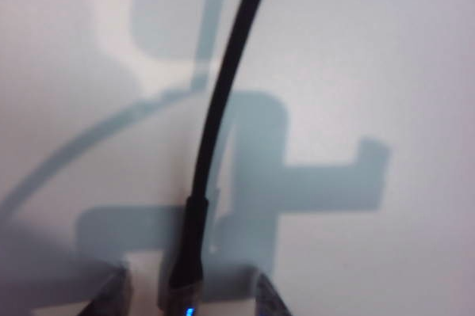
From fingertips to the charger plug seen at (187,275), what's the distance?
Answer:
It's 0.3 cm.
